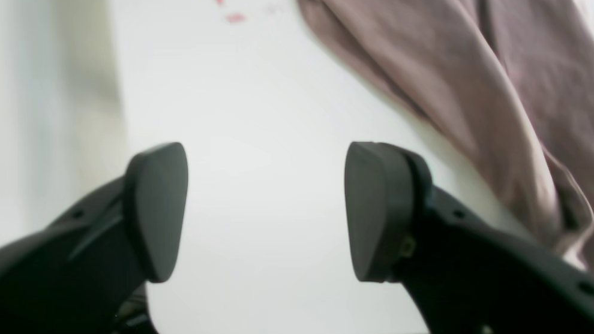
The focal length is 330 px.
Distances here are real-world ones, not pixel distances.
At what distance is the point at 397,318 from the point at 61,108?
1.913ft

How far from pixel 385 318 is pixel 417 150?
0.170 metres

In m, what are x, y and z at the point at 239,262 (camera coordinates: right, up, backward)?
(-0.064, -0.106, -0.353)

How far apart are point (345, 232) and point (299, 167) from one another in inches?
3.32

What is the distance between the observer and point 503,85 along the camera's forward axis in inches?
12.59

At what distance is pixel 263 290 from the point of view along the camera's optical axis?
345 millimetres

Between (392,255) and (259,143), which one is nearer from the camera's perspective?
(392,255)

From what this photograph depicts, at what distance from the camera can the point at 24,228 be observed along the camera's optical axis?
0.434m

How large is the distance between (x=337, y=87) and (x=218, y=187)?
0.171 meters

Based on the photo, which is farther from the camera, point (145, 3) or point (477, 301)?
point (145, 3)

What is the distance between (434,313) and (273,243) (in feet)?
0.920

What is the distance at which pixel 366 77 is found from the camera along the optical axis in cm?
34.9

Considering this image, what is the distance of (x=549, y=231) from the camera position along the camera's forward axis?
0.304m

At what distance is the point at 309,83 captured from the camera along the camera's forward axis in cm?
36.1

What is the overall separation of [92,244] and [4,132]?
1.706ft

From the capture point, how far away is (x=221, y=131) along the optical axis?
371mm

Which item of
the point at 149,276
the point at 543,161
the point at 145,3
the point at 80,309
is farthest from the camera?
the point at 145,3

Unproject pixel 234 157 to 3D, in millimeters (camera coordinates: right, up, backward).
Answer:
(-71, 11, -366)

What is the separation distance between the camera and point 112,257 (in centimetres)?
7.4

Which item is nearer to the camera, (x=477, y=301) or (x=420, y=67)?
(x=477, y=301)

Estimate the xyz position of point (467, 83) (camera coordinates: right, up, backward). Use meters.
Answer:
(0.164, 0.081, -0.330)

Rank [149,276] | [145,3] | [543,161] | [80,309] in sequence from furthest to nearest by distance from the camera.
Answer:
[145,3] > [543,161] > [149,276] > [80,309]

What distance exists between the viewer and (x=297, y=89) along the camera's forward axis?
0.363m
